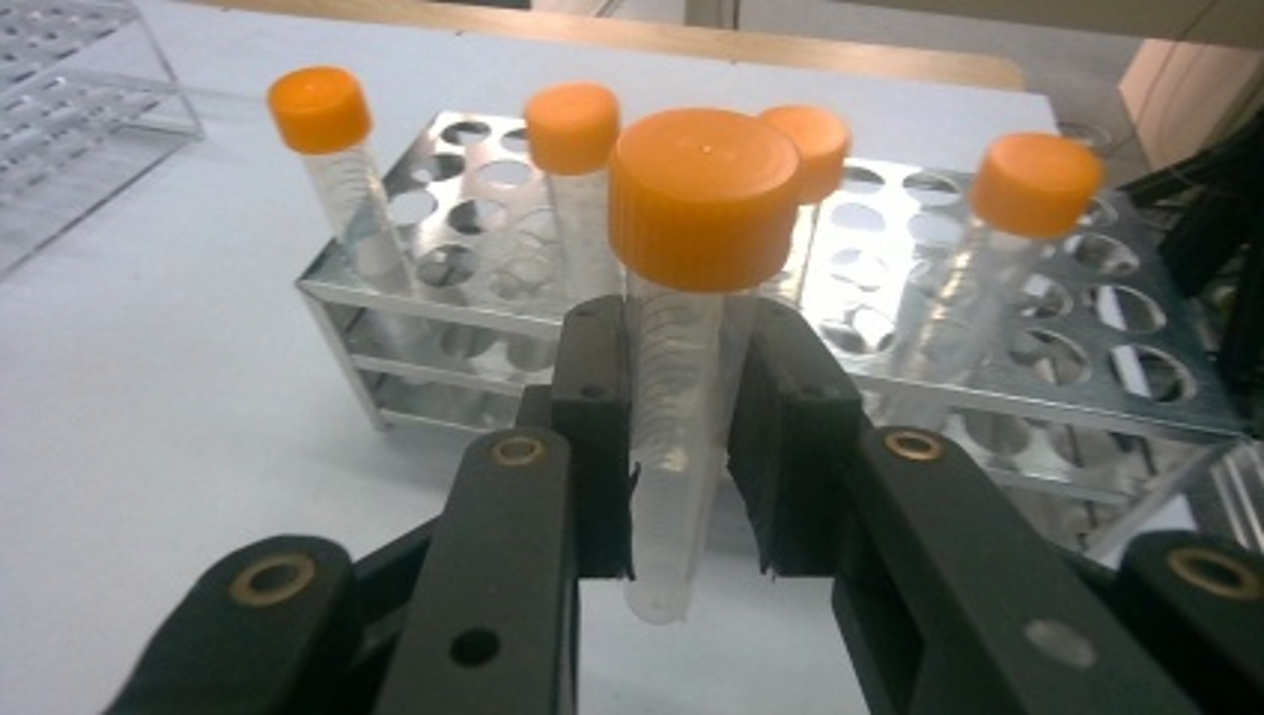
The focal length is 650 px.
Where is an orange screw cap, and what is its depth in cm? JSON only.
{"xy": [818, 132], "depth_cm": 12.8}
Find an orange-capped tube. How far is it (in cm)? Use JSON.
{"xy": [705, 165], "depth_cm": 6.2}
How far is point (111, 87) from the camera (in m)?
0.329
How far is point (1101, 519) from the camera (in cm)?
18.4
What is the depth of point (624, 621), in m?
0.193
